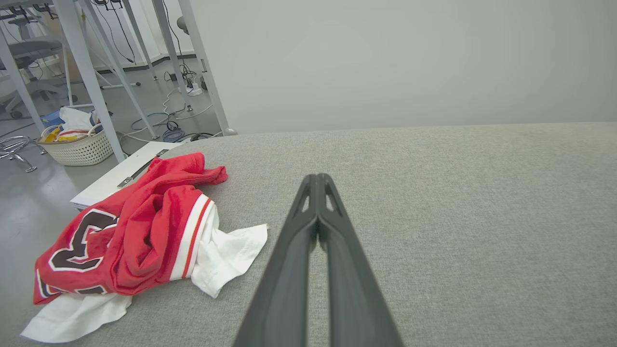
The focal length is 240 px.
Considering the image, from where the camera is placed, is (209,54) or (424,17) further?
(209,54)

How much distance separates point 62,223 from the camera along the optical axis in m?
0.820

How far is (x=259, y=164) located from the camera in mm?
376

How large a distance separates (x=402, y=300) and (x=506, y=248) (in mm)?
121

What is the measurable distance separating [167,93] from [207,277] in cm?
202.8

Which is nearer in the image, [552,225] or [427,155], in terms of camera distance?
[552,225]

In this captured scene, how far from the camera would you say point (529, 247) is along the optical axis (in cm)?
22.3

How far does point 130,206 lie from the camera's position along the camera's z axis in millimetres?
224

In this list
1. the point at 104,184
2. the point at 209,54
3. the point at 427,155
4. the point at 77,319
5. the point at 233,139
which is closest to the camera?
the point at 77,319

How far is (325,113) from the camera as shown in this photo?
2.236ft

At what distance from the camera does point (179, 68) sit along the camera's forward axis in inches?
53.93

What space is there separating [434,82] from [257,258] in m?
0.600

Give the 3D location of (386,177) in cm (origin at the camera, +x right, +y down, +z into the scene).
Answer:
(10.8, 1.6, 32.1)

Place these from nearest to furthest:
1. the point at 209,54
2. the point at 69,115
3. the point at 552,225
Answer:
the point at 552,225 → the point at 209,54 → the point at 69,115

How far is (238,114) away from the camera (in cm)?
72.0

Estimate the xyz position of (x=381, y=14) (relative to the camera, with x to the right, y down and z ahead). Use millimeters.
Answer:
(164, -336, 516)

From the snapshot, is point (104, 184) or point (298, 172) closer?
point (298, 172)

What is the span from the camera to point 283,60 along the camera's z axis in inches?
23.68

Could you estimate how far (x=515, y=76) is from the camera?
56.5 centimetres

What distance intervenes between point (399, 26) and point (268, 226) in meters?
0.526

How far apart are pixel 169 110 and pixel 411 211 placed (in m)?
1.716

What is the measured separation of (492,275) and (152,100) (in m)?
2.121

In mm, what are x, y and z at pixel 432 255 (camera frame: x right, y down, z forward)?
(122, 88, 229)
